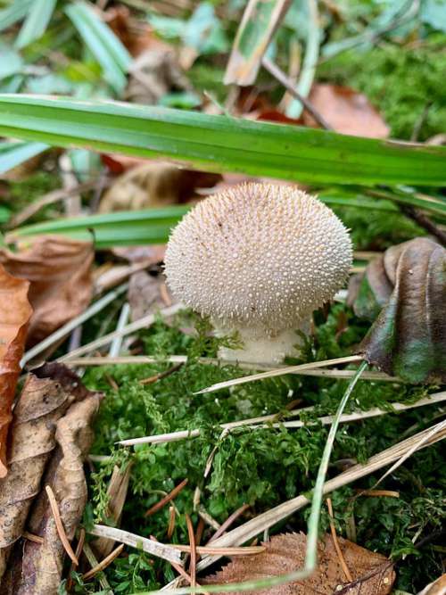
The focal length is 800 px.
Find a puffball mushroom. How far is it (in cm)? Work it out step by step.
Location: (258, 265)
Endpoints: (170, 288), (351, 242)
Span in the image = √((351 − 170)² + (288 − 242)²) = 187 px
True span ≈ 3.8 cm
Distance from the camera = focal length × true span ÷ span in the image = 800 × 3.8 ÷ 187 = 16.3 cm
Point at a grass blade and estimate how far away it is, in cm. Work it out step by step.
Location: (111, 227)
Endpoints: (7, 236), (178, 220)
Span in the image = √((178 − 7)² + (236 − 220)²) = 172 px
True span ≈ 4.7 cm
Distance from the camera = focal length × true span ÷ span in the image = 800 × 4.7 ÷ 172 = 21.9 cm
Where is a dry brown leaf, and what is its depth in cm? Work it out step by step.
Location: (154, 186)
Endpoints: (103, 197), (219, 176)
Span in the image = √((219 − 103)² + (197 − 176)²) = 118 px
True span ≈ 3.6 cm
Distance from the camera = focal length × true span ÷ span in the image = 800 × 3.6 ÷ 118 = 24.4 cm
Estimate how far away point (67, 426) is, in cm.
17.1
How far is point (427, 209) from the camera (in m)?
0.195
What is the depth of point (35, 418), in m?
0.172
